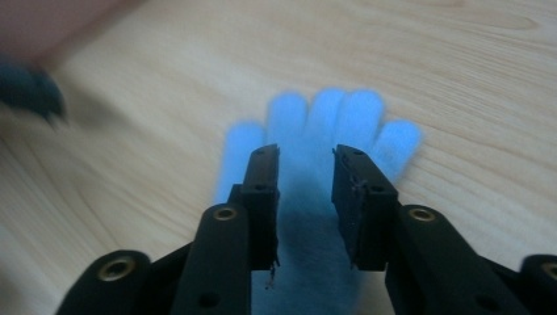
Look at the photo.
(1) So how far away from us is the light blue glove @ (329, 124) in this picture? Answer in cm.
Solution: 13.5
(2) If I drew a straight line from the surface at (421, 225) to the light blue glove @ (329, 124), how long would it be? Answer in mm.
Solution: 77
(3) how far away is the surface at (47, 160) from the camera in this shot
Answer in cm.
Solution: 15.2
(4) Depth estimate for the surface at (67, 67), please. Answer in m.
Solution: 0.186
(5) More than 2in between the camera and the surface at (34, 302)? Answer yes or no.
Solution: Yes.
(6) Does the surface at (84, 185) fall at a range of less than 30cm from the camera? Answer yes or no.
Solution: Yes.
